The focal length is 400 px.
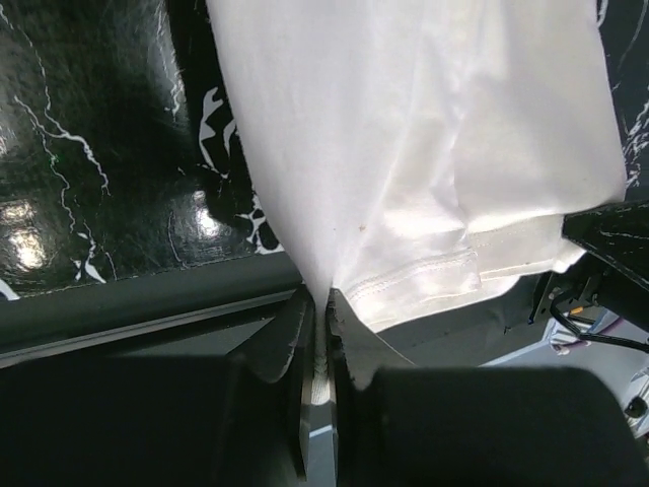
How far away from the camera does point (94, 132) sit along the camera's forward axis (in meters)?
0.154

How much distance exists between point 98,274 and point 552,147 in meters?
0.225

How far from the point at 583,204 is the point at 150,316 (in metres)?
0.228

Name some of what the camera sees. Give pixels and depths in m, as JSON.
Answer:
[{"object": "cloth", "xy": [426, 152], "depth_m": 0.189}]

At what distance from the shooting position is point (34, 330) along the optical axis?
17.9cm

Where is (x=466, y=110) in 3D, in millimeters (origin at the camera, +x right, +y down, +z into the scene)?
(71, -69, 198)

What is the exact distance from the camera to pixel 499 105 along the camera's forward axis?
0.653 ft

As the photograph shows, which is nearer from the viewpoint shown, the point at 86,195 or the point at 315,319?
the point at 315,319

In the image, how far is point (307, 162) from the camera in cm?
14.7

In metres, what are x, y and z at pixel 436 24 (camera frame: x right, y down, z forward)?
(0.052, -0.104, 0.184)

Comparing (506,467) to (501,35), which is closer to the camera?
(506,467)

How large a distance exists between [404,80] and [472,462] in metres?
0.180

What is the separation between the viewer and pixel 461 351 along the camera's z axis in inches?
13.58

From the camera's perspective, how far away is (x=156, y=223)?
18.1cm

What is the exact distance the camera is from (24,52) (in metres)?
0.134

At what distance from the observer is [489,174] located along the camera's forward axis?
0.195m

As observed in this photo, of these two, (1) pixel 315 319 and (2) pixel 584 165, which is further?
(2) pixel 584 165

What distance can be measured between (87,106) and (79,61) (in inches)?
0.61
